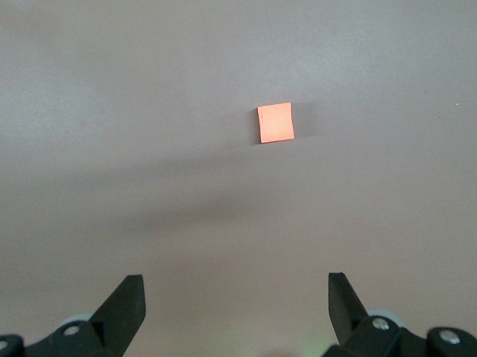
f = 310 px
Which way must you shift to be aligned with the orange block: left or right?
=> Right.
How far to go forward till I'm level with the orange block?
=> 410 mm.
